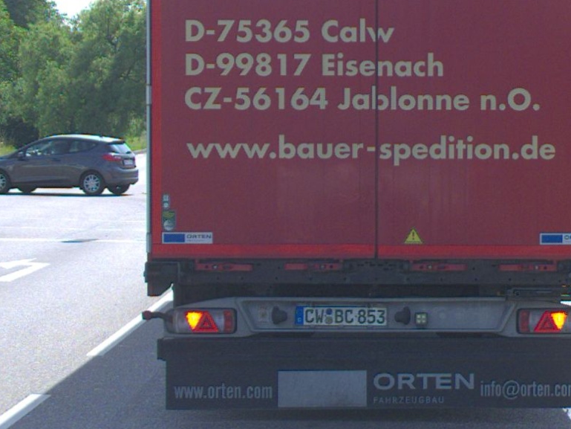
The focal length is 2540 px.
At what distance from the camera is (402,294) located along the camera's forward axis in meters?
16.1

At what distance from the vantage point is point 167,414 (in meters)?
14.8

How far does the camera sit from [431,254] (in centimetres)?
1392

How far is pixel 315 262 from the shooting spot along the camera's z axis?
553 inches

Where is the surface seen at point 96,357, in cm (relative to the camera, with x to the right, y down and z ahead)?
(-136, 102, 1849)

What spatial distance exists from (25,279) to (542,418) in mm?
14047

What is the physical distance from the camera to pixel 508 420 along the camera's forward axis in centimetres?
1458

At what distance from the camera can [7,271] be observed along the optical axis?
29.8 m

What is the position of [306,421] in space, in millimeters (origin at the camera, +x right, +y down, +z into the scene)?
(115, 1145, 14229)

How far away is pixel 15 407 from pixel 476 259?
9.95ft

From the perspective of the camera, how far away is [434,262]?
1391cm

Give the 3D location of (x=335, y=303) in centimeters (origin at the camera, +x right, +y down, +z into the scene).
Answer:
(32, 56, 1612)

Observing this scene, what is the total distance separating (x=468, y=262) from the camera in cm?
1389

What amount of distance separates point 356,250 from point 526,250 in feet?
3.07

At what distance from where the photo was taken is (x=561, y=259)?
13.9m
